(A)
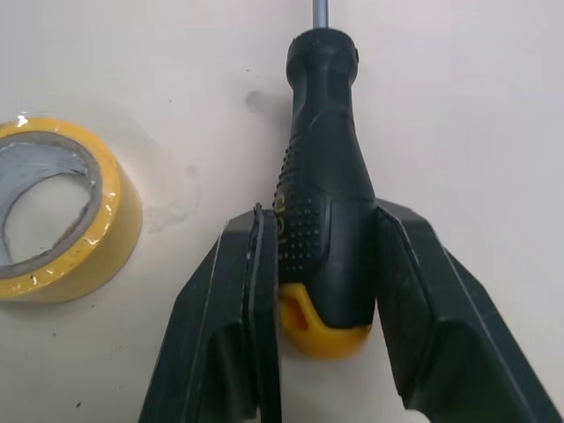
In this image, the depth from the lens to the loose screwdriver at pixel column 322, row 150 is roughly 9.1cm.
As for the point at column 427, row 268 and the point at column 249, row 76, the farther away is the point at column 249, row 76.
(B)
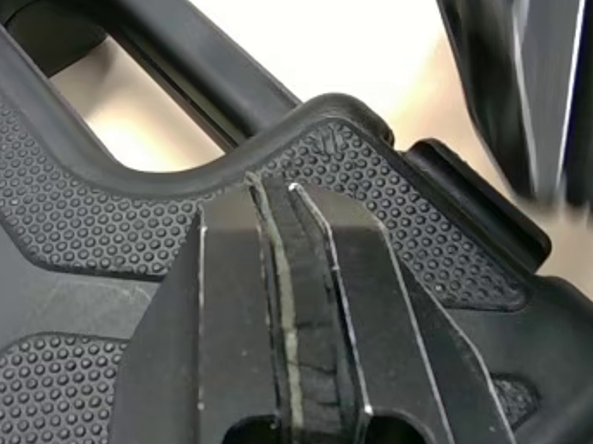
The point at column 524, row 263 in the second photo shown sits 11.0cm from the camera.
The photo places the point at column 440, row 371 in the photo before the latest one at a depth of 6.0cm.
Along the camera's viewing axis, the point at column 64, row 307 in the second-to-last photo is 10.5cm out.
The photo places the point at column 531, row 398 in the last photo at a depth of 9.8cm.
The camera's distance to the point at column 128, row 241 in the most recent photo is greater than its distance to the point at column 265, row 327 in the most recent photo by 4.5cm.
